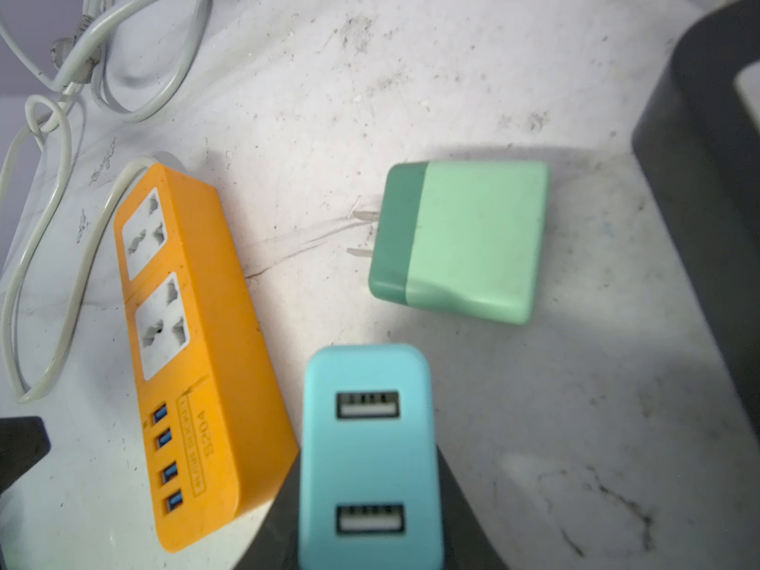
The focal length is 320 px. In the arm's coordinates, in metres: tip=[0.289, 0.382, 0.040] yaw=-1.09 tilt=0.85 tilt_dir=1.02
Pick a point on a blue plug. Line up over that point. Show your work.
Blue plug: pixel (369, 495)
Spot straight below the gripper: (393, 441)
Offset right in the image ≈ 0.022 m (measured parallel to the ground, though from here the point appears left of the landing spot)
Offset up in the image ≈ 0.005 m (measured parallel to the ground, though from here the point appears below the landing spot)
Image right, in the arm's axes = (cos(yaw), sin(yaw)) = (cos(-1.09), sin(-1.09)) = (0.462, -0.887)
Image up, in the arm's axes = (-sin(yaw), cos(yaw)) = (0.887, 0.462)
Move = offset right × image right + offset up × image up = 0.022 × (0.462, -0.887) + 0.005 × (0.887, 0.462) = (0.015, -0.017) m
Goal = tip + move = (0.289, 0.382) + (0.015, -0.017) = (0.304, 0.365) m
Length of the move = √(0.015² + (-0.017)²) = 0.023 m
Lined up before moving (within 0.02 m)? 0.023 ≥ 0.02, so no
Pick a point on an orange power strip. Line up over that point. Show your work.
Orange power strip: pixel (221, 446)
Spot straight below the gripper: (393, 441)
Offset right in the image ≈ -0.052 m
Offset up in the image ≈ -0.001 m
Image right, in the arm's axes = (cos(yaw), sin(yaw)) = (cos(-1.09), sin(-1.09)) = (0.462, -0.887)
Image up, in the arm's axes = (-sin(yaw), cos(yaw)) = (0.887, 0.462)
Move = offset right × image right + offset up × image up = -0.052 × (0.462, -0.887) + (-0.001) × (0.887, 0.462) = (-0.025, 0.046) m
Goal = tip + move = (0.289, 0.382) + (-0.025, 0.046) = (0.264, 0.428) m
Length of the move = √((-0.025)² + 0.046²) = 0.052 m
Lined up before moving (within 0.02 m)? 0.052 ≥ 0.02, so no
